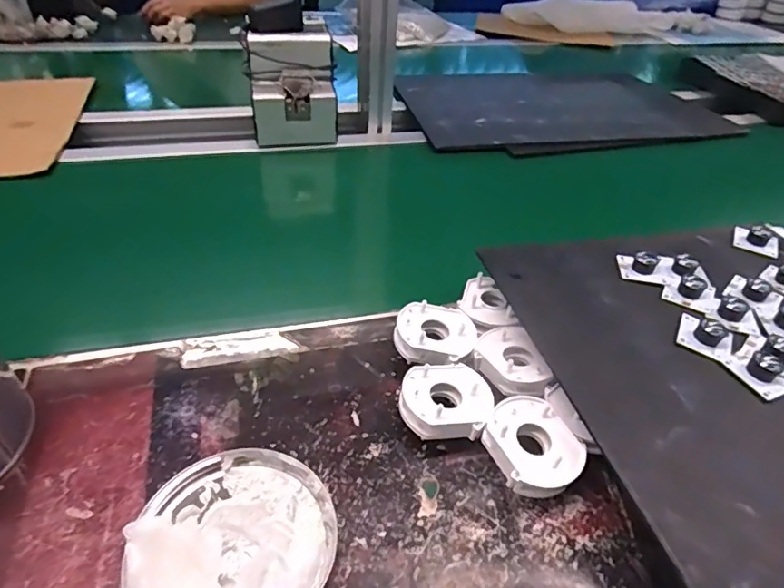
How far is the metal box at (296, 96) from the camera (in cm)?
79.4
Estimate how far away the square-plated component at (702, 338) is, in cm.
43.5
